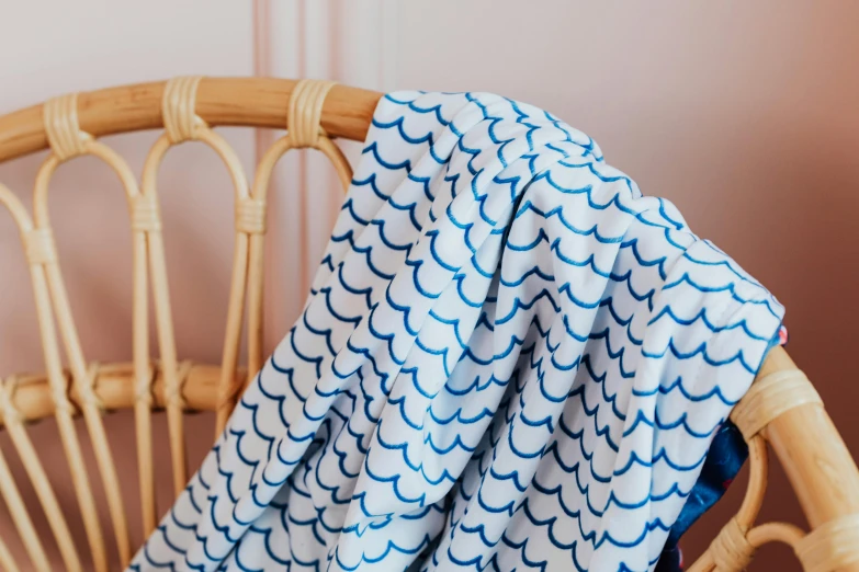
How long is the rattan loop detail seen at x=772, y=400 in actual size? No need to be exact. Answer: Roughly 4 cm.
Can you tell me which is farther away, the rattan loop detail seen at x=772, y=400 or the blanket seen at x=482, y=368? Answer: The blanket, by depth.
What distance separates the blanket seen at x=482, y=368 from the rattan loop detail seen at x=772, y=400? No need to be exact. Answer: Straight line: 16 cm.
